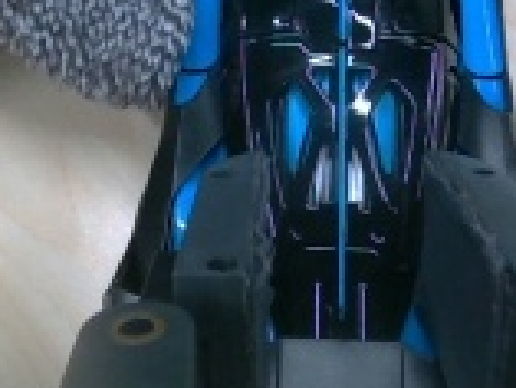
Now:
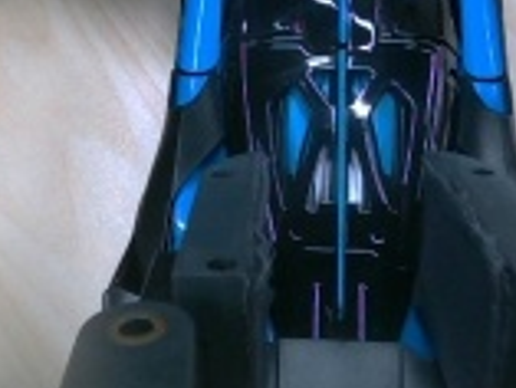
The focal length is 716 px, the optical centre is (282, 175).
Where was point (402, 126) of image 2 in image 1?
[402, 124]
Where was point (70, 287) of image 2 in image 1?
[71, 286]
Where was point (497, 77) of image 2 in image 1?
[498, 74]
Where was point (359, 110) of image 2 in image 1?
[360, 108]
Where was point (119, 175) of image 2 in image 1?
[119, 172]
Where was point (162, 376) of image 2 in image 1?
on the gripper
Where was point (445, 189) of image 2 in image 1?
on the gripper
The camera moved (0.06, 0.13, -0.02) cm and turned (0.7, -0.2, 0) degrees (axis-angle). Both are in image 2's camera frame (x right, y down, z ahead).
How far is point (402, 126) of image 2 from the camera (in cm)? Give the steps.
Same point in image 1: (402, 124)
Lens distortion: small
With the camera's turn undone = (402, 124) rotated by (-0.7, 0.2, 0) degrees = (404, 133)
Shift in y = 133 − 126 = 7 px, too small to triangulate
Depth by eye ≈ 11.6 cm
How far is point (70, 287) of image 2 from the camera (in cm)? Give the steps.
Same point in image 1: (71, 286)
Lens distortion: small
With the camera's turn undone = (71, 286) rotated by (-0.7, 0.2, 0) degrees = (73, 295)
Shift in y = 295 − 287 = 8 px, too small to triangulate
Depth by eye ≈ 13.9 cm
